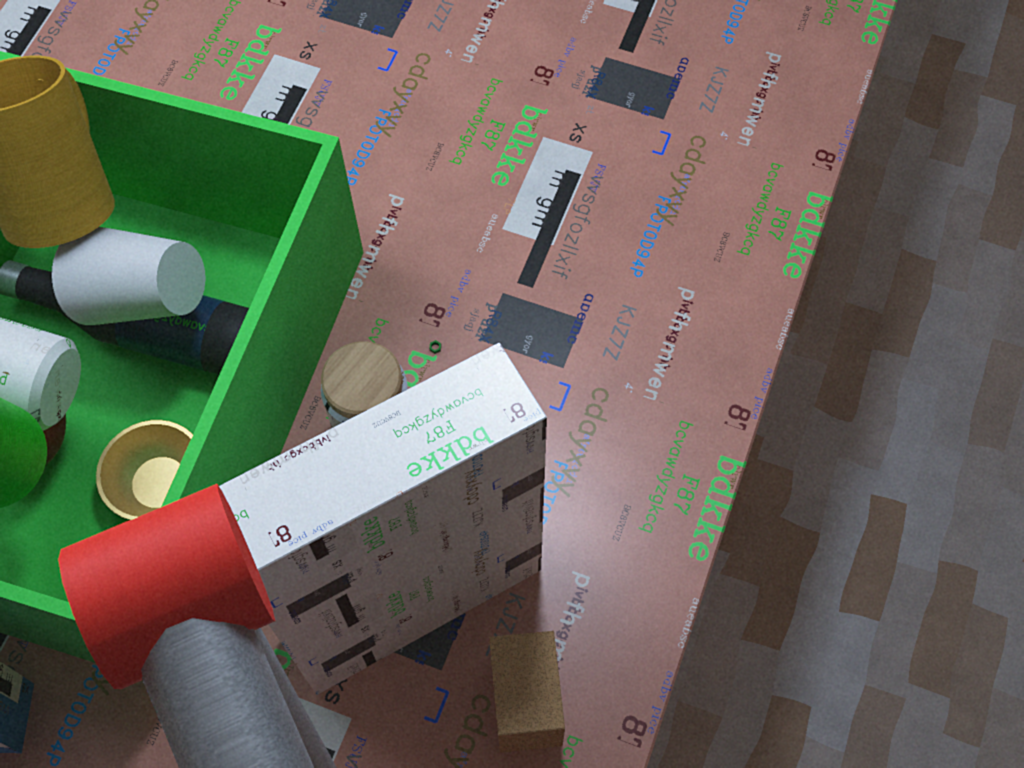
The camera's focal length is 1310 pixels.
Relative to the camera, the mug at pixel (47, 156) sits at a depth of 93.8 cm.
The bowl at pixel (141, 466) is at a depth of 105.7 cm.
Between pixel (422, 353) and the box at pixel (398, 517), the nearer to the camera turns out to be the box at pixel (398, 517).
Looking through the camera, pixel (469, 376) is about 76.6 cm away.
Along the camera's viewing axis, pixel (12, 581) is 102.2 cm out.
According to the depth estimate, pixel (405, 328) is 111.7 cm from the camera.
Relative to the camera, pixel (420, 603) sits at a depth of 92.9 cm.
